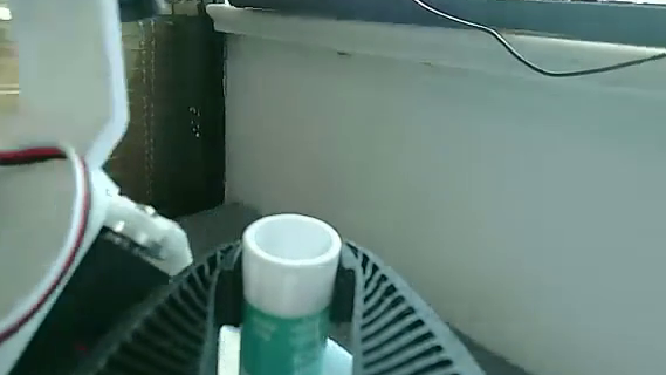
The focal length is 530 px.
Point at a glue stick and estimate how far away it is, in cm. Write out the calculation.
Position in the image: (286, 342)
Opposite edges: (242, 323), (327, 325)
Size in the image = sqrt((327 - 242)**2 + (325 - 323)**2) = 85 px
Physical size ~ 1.9 cm
Depth = focal length * physical size / size in the image = 530 * 1.9 / 85 = 11.8 cm
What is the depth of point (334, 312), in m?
0.120
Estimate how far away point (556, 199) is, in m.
0.389
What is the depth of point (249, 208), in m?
0.677
